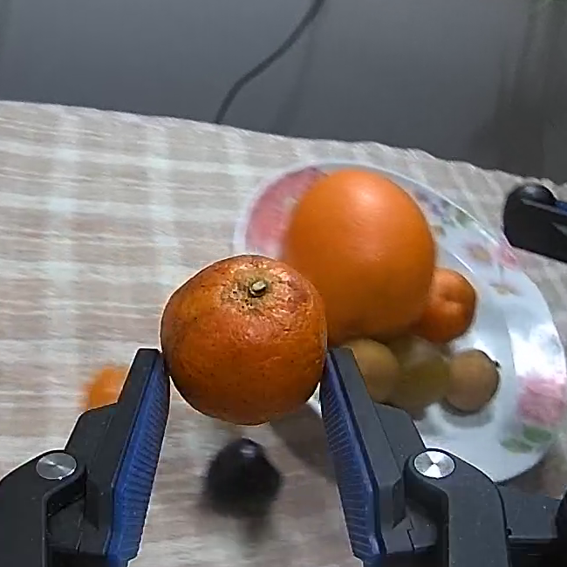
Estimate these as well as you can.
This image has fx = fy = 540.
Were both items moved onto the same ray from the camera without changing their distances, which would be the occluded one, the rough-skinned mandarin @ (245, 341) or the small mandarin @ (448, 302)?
The small mandarin
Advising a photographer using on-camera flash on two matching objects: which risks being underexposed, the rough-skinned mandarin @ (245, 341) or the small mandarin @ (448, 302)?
The small mandarin
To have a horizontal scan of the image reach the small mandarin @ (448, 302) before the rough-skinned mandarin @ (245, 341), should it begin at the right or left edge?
Right
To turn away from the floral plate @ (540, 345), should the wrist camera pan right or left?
Left
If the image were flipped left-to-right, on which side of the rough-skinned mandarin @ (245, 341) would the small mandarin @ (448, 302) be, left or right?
Left
